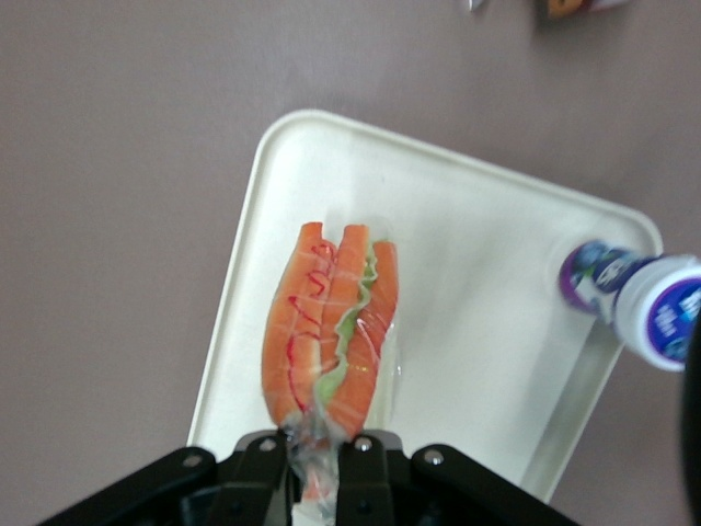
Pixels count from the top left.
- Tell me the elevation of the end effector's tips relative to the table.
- 13.1 cm
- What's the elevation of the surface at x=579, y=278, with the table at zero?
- 2.0 cm
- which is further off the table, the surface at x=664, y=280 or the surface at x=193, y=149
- The surface at x=664, y=280
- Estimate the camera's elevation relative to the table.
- 27.0 cm
